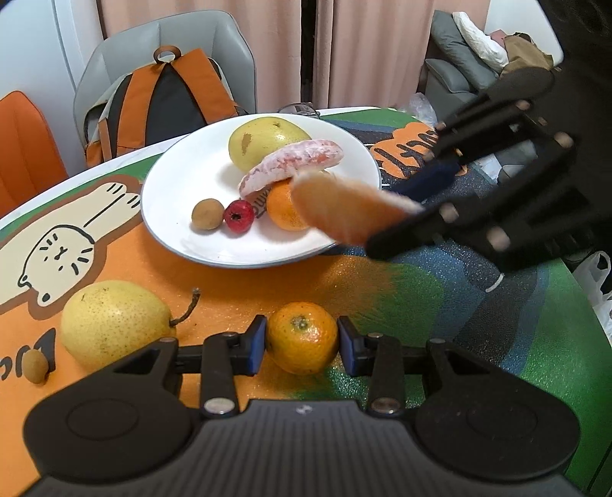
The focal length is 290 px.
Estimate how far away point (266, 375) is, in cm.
17.1
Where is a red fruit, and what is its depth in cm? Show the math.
Position in the image: (238, 215)
Edge pixels: (228, 228), (251, 205)
Span in pixels = √((251 − 228)² + (228 − 205)²) = 33 px
True span ≈ 2.6 cm
Distance = focal length × true span ÷ span in pixels = 290 × 2.6 ÷ 33 = 22.8 cm
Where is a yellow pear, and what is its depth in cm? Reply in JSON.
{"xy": [115, 321], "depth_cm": 13.2}
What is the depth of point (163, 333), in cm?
15.3
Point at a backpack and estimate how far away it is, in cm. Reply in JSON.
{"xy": [165, 95], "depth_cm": 47.9}
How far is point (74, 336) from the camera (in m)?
0.124
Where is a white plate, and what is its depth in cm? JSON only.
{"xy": [184, 213], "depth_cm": 23.4}
